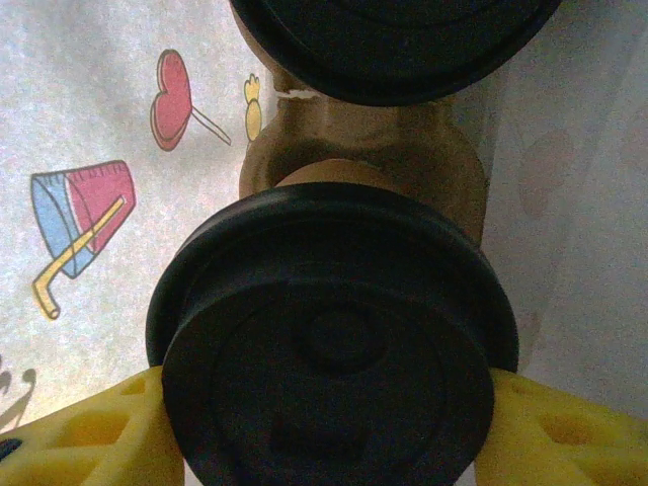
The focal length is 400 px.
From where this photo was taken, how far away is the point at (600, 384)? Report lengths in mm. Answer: 93 millimetres
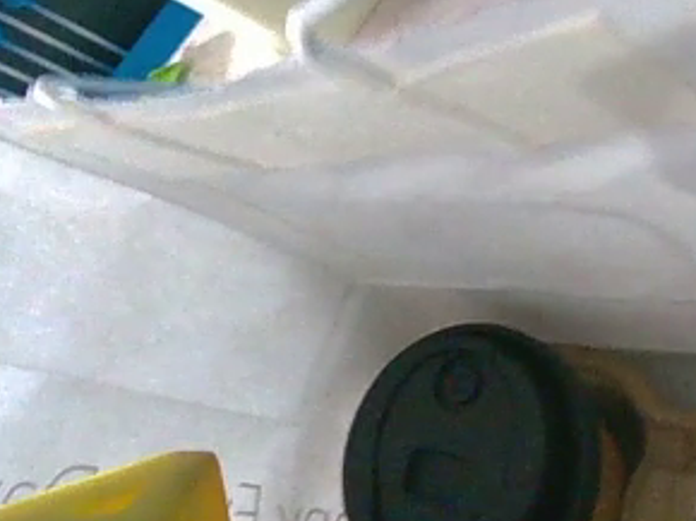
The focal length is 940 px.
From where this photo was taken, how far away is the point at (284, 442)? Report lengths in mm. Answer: 274 millimetres
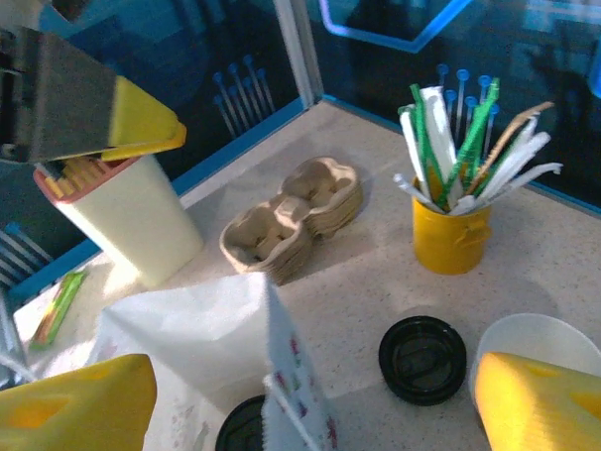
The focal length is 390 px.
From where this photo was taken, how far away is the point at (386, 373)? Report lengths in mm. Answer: 403 millimetres
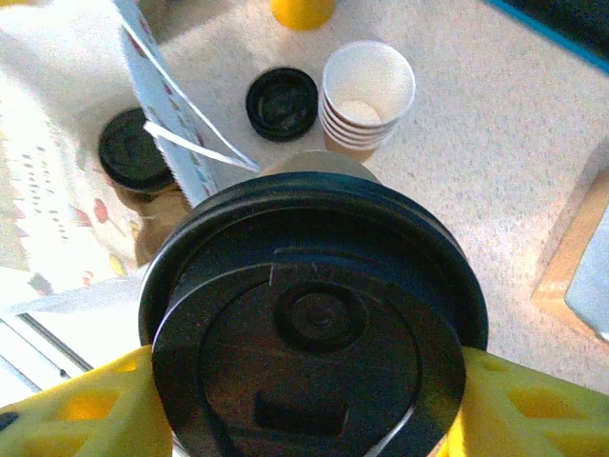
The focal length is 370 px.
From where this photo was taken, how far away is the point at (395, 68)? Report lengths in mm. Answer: 367 millimetres
